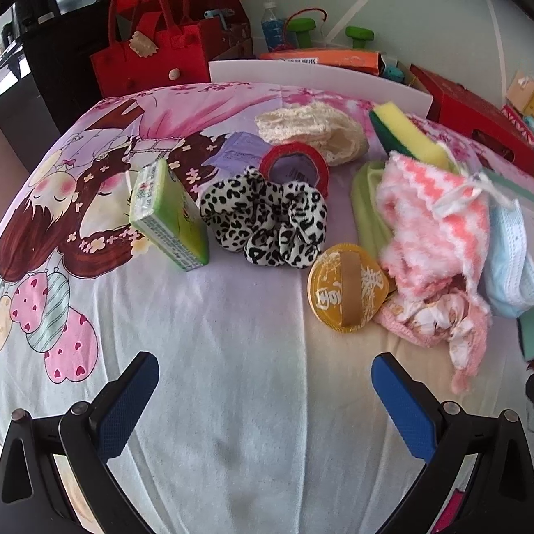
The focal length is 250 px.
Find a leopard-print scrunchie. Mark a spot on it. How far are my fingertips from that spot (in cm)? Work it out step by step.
Where the fingertips would meet: pixel (263, 348), depth ~ 13.1 cm
Leopard-print scrunchie: pixel (265, 218), depth ~ 16.2 cm
Forward = object depth - fingertip depth = 16.2 - 13.1 = 3.1 cm
Right of the fingertips ~ 0.1 cm
Down from the fingertips ~ -7.7 cm
Straight-line distance = sqrt(forward**2 + right**2 + down**2) = sqrt(3.1**2 + 0.1**2 + (-7.7)**2) = 8.3 cm
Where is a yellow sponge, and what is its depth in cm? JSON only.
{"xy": [408, 132], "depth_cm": 16.1}
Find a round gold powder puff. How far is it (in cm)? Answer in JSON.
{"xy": [348, 286], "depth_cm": 14.0}
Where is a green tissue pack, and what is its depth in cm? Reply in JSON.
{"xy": [170, 218], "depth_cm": 12.9}
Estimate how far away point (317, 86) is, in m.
0.331
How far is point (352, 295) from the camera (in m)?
0.140
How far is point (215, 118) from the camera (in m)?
0.262
